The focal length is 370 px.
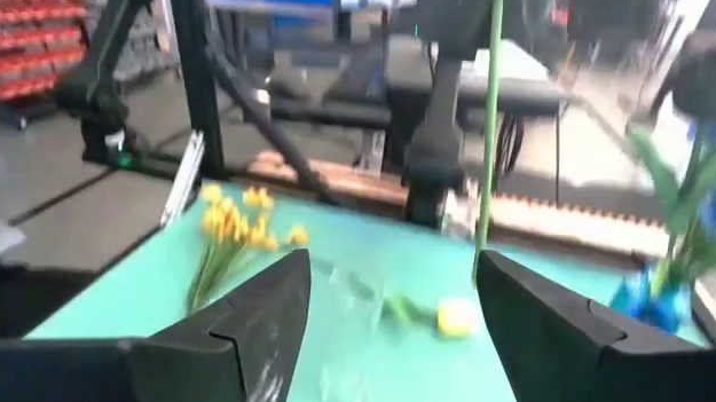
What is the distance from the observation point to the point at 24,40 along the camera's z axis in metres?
2.880

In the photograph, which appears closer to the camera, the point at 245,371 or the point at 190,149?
the point at 245,371

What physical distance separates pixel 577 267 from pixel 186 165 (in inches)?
23.90

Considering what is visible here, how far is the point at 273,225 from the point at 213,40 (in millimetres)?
274

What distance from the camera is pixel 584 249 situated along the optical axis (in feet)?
1.843

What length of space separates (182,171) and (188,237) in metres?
0.116

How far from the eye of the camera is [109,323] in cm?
40.4

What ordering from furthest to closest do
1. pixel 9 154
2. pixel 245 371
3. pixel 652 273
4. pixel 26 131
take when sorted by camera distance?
1. pixel 26 131
2. pixel 9 154
3. pixel 652 273
4. pixel 245 371

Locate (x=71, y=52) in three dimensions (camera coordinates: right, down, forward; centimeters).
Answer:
(-248.9, -129.3, 323.4)

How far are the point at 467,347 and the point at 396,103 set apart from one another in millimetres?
605

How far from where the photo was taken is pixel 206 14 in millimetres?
503

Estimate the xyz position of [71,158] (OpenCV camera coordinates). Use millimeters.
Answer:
(-1937, -286, 2511)

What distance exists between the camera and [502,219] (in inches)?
24.08

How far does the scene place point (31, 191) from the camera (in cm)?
213.0

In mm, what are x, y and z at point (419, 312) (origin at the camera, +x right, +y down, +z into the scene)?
(74, 132, 440)

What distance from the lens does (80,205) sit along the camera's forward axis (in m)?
2.066

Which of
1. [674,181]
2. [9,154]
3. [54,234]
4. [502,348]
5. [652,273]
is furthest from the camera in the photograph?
[9,154]

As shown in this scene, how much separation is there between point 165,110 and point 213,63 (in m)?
3.283

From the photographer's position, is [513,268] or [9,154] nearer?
[513,268]

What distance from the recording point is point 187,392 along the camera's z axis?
46 millimetres

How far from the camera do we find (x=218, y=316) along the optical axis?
0.066m

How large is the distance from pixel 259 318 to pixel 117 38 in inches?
28.35

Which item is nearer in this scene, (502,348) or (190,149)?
(502,348)
